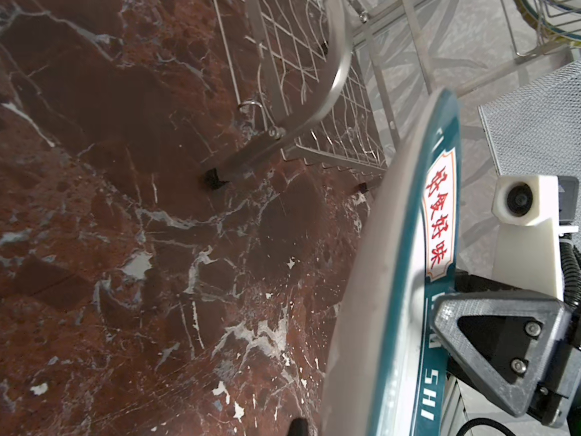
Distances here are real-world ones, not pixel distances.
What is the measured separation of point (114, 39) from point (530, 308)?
1.052 feet

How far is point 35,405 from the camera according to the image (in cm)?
17.2

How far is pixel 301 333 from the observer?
1.098 ft

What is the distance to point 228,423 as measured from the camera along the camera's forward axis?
24.4 cm

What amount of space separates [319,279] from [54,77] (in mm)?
275

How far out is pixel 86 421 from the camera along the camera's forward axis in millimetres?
185

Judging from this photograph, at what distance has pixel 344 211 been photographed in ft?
1.593

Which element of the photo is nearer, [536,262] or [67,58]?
[536,262]

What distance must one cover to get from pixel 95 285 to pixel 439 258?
0.629 feet

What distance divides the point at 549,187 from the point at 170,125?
0.901 feet

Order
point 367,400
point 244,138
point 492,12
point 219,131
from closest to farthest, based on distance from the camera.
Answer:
point 367,400 < point 219,131 < point 244,138 < point 492,12

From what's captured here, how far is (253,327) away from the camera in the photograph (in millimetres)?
289

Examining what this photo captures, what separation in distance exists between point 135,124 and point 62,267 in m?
0.109

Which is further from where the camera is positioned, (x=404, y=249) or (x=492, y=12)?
(x=492, y=12)

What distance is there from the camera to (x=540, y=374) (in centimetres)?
16.2

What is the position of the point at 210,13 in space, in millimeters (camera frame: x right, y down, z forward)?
(-77, -191, 371)

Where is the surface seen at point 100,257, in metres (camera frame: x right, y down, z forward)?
(-0.111, 0.023, 0.216)

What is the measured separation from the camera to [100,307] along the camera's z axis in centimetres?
20.7

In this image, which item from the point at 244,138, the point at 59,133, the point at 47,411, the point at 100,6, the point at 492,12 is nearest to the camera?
the point at 47,411

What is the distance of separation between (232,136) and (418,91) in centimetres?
53.4

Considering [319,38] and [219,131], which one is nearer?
[219,131]

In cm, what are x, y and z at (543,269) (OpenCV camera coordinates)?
(15.4, 2.9, 18.4)

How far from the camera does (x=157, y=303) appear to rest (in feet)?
0.765
